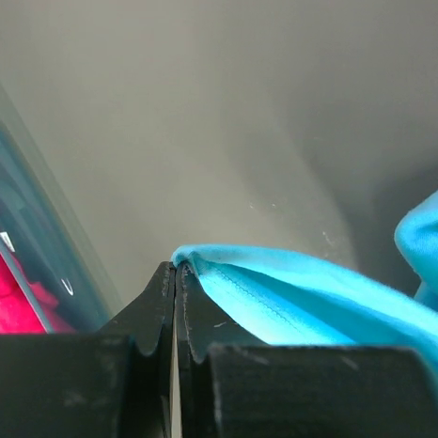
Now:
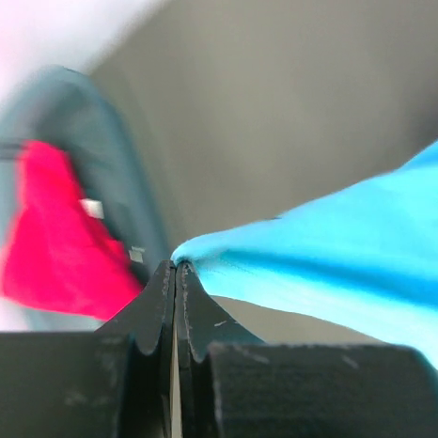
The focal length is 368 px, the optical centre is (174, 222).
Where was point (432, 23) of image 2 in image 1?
out of view
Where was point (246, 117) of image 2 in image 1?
[138, 131]
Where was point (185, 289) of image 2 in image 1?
on the gripper
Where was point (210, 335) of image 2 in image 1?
on the gripper
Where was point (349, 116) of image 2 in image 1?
[278, 135]
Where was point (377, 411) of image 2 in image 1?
on the gripper
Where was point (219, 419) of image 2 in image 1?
on the gripper
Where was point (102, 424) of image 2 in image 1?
on the gripper
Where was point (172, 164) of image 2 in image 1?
[71, 191]
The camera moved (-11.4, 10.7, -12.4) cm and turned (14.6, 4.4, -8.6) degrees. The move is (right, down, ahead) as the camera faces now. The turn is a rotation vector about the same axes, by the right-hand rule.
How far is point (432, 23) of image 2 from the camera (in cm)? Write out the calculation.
Match in image 1: out of view, so can't triangulate
Estimated depth ≈ 28.5 cm
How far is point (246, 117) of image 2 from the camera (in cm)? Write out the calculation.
Match in image 1: (138, 131)
Lens distortion: small
With the camera's turn undone = (138, 131) rotated by (-14.6, -4.4, 8.6) degrees = (118, 220)
Disparity in x = 118 − 246 = -128 px
Pixels from centre = 118 − 174 = -56 px
Depth = (focal length × move right − pixels from centre × move ahead) ÷ disparity = (368 × (-11.4) − (-56) × (-12.4)) ÷ (-128) = (-4195.2 − 694.4) ÷ (-128) = -4889.6 ÷ (-128) = 38.2 cm
